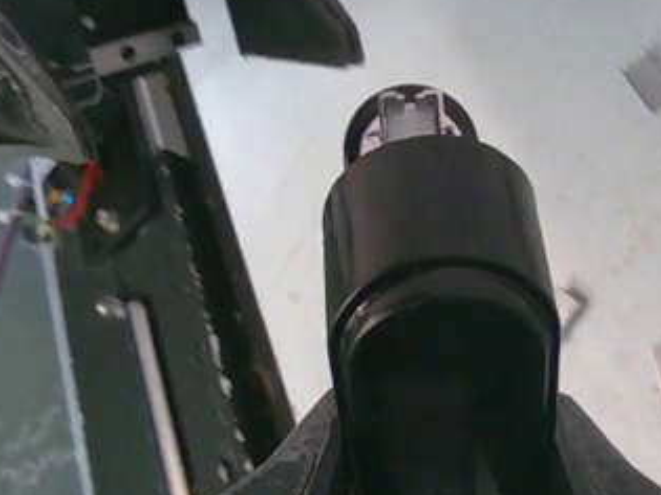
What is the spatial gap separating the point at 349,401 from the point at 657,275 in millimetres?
256

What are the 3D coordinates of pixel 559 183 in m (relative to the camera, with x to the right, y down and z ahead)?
(0.097, -0.027, 0.377)

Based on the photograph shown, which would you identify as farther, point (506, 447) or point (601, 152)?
point (601, 152)

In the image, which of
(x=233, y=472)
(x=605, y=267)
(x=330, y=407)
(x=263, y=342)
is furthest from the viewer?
(x=263, y=342)

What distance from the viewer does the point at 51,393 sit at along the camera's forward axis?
597mm

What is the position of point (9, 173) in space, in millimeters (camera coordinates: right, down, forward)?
(-232, -53, 711)

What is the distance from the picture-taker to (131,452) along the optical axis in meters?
0.523

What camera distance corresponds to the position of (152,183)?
578 mm

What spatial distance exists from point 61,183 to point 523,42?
36.2 centimetres

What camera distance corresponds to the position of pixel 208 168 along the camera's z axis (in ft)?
1.837

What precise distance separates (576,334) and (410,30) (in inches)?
7.62

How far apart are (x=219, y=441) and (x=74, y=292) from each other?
0.183m

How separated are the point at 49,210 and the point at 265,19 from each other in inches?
14.37

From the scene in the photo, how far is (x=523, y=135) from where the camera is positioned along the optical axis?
1.306 ft

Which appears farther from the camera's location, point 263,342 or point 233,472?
point 263,342

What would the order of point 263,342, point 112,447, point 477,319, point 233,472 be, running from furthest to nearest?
point 112,447 > point 263,342 > point 233,472 > point 477,319

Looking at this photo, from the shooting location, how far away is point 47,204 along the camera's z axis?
2.167 feet

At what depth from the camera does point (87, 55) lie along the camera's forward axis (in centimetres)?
32.8

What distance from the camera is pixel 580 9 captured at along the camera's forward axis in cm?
39.4

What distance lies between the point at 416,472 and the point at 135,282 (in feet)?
1.571

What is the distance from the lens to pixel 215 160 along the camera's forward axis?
0.553 meters

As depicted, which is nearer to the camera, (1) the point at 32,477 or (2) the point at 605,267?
(2) the point at 605,267

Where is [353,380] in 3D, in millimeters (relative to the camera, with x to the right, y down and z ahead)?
(3, 16, 106)
